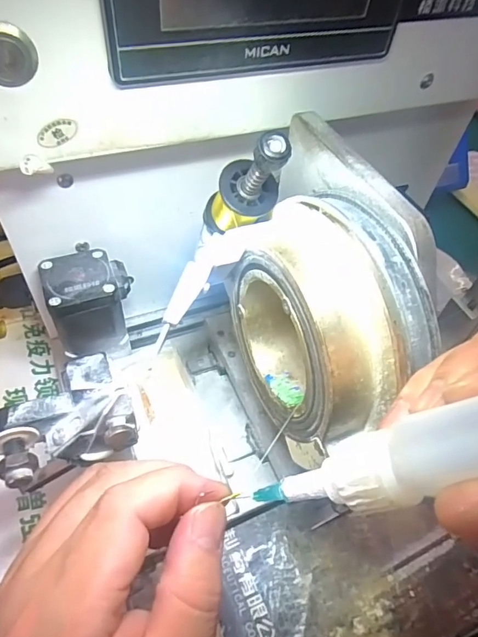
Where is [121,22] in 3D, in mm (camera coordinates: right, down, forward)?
(-44, -110, 162)

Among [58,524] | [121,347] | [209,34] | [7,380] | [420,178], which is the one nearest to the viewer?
[58,524]

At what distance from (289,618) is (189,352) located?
0.614 feet

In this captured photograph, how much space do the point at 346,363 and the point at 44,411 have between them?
127mm

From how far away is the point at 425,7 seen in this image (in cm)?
21.2

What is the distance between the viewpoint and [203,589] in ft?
0.489

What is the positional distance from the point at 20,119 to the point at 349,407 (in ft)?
0.576

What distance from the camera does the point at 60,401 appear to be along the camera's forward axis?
0.623 ft

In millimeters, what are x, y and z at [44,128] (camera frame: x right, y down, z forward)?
(-83, -81, 185)

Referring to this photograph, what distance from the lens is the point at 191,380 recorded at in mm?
326

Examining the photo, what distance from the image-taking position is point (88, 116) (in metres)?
0.190

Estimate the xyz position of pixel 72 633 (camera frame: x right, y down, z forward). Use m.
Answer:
(-0.049, 0.092, 0.128)

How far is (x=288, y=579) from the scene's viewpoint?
0.881 ft

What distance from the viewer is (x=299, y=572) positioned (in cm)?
27.1

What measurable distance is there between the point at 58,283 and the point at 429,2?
24.4 centimetres

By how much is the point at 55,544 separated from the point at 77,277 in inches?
6.20

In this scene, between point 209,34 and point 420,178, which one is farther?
point 420,178

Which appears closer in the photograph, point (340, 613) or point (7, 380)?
point (340, 613)

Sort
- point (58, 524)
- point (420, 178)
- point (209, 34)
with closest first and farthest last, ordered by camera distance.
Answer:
point (58, 524) < point (209, 34) < point (420, 178)

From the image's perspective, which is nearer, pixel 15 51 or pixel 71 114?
pixel 15 51

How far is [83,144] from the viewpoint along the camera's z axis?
0.647ft

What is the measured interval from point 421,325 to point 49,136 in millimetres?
172

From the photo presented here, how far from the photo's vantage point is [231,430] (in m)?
0.308
